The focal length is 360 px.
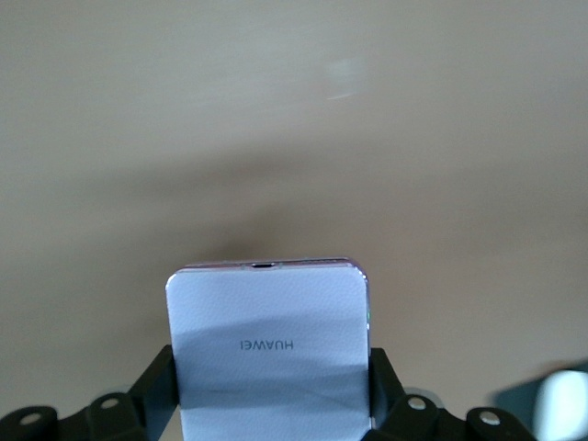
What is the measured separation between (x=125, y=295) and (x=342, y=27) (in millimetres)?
308

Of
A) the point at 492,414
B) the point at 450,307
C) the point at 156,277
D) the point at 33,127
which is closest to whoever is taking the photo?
the point at 492,414

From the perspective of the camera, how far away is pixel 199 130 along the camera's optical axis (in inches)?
11.86

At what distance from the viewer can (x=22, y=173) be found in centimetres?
29.0

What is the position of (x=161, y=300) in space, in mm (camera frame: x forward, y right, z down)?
(341, -130, 73)

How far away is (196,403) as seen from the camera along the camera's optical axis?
141 mm

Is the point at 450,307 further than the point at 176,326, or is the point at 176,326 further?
the point at 450,307

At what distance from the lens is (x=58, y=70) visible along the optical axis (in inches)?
10.74

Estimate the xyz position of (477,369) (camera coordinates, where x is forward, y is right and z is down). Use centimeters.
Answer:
(42.8, 21.8, 17.6)

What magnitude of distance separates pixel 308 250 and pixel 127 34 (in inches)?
9.29

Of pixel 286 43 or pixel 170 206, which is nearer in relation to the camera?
pixel 286 43

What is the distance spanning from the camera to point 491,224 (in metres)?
0.372

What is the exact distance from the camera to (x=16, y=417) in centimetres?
9.8

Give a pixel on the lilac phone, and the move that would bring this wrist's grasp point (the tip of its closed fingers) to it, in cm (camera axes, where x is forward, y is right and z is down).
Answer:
[268, 339], offset (-2.9, 0.0, -1.9)

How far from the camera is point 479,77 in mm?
324

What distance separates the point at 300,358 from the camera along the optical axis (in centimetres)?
13.5

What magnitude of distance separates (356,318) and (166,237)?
23.9 cm

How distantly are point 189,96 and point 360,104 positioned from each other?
5.77 inches
